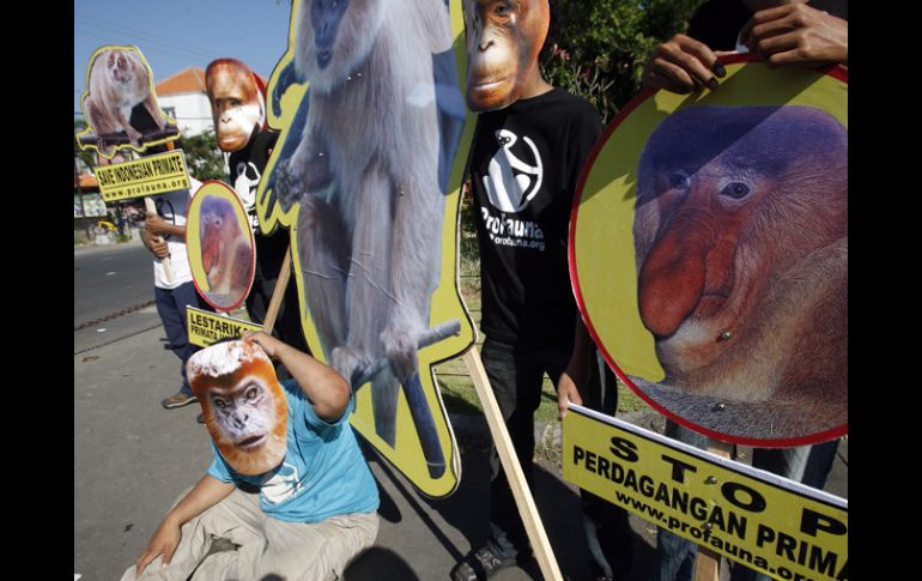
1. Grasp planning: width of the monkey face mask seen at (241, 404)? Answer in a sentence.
In reality, the monkey face mask seen at (241, 404) is 20cm wide.
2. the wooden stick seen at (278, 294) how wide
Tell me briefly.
The wooden stick seen at (278, 294) is roughly 4cm across.
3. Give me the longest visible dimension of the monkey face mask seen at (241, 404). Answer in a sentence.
Based on the photo, the length of the monkey face mask seen at (241, 404) is estimated at 33cm.
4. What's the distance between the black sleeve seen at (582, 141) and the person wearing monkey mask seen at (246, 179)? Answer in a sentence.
The direct distance between the black sleeve seen at (582, 141) and the person wearing monkey mask seen at (246, 179) works out to 143cm.
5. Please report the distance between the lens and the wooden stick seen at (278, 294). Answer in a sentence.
Seen from the camera, the wooden stick seen at (278, 294) lies at a depth of 210cm.
